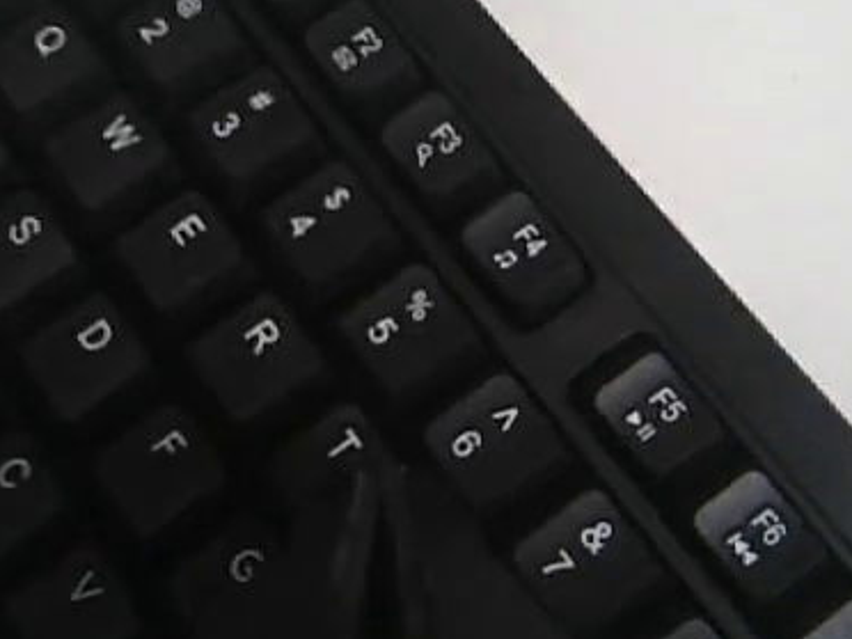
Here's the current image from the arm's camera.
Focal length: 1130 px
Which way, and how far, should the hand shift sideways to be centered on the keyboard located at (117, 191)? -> left 3.6 centimeters
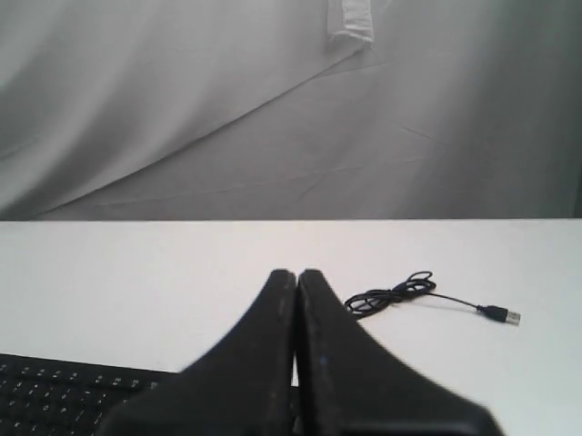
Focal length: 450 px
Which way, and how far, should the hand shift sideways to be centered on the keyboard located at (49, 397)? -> left 21.7 centimeters
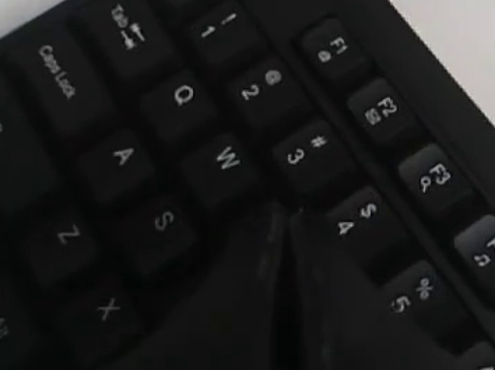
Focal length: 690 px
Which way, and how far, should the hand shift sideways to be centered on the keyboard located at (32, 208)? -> left 5.6 centimeters
